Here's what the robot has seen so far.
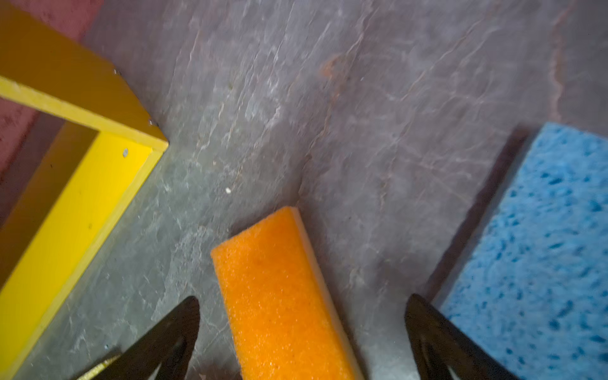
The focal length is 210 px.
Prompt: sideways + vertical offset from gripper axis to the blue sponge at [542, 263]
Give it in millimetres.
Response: Move 112 mm to the right and 13 mm up.

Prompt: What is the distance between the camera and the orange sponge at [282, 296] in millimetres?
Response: Its depth is about 135 mm.

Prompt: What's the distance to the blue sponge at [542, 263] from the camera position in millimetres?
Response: About 97 mm from the camera.

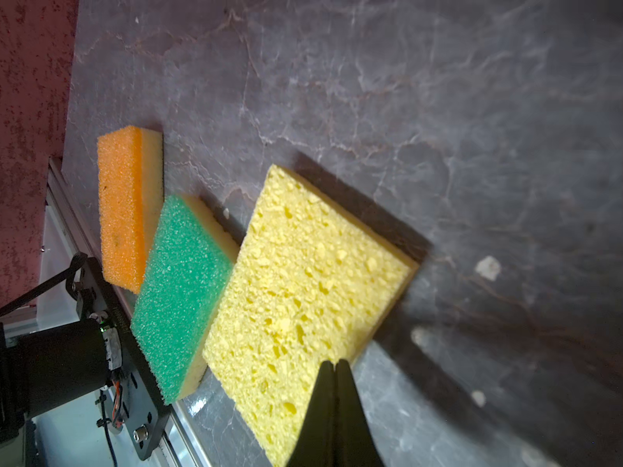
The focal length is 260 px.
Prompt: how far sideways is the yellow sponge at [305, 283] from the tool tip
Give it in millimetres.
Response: For the yellow sponge at [305, 283]: 9 mm to the left.

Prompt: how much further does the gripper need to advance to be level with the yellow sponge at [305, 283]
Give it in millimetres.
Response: 27 mm forward.

